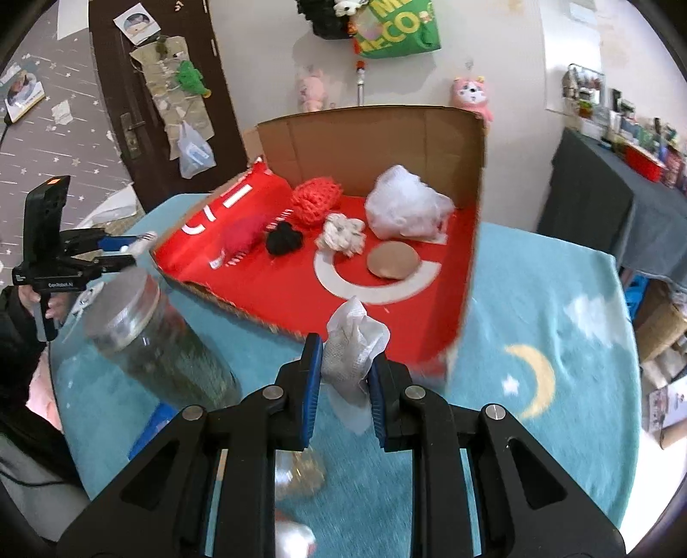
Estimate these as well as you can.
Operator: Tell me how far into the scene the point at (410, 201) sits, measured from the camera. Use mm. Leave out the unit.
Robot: 263
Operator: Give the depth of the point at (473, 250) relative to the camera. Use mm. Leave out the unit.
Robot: 161
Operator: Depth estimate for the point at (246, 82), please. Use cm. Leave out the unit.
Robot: 123.3
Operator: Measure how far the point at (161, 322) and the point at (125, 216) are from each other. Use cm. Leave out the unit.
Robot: 130.8
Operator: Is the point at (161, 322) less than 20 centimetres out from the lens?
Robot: Yes
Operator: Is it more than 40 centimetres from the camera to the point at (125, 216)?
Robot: Yes
